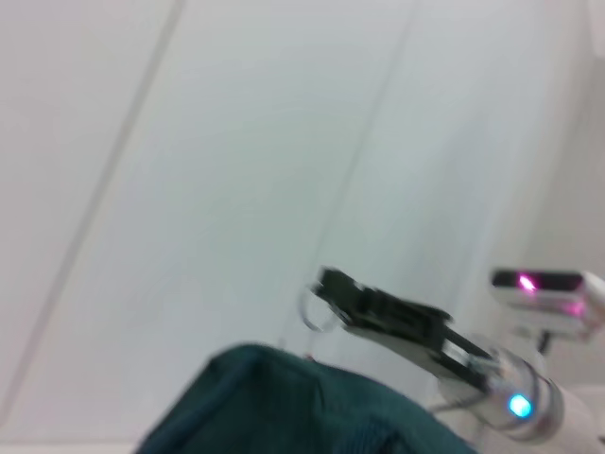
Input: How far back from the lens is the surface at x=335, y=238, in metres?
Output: approx. 0.813 m
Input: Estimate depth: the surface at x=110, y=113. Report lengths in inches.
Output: approx. 18.9 in
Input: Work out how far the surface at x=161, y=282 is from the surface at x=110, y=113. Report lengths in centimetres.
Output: approx. 18.3 cm
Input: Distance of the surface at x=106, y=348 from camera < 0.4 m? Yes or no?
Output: no
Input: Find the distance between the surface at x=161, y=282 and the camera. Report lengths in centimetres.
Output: approx. 58.3 cm
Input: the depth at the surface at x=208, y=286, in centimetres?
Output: approx. 63.8 cm
